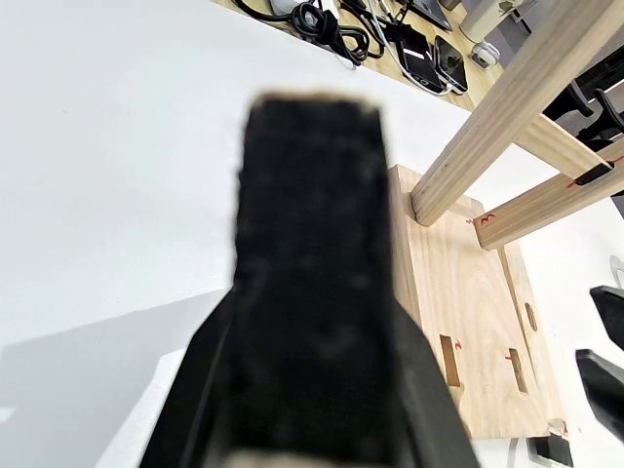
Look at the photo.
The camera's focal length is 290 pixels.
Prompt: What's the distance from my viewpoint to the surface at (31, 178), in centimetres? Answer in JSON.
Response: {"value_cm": 16.9}

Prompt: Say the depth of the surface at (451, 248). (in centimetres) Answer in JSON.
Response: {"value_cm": 29.2}

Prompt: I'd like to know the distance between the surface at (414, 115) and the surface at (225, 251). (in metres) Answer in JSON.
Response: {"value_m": 0.358}

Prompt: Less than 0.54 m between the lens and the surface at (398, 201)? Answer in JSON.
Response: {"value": true}

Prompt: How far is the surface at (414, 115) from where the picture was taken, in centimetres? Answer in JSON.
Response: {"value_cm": 42.6}

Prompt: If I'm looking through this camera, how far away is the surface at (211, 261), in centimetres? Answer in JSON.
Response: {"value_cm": 19.8}

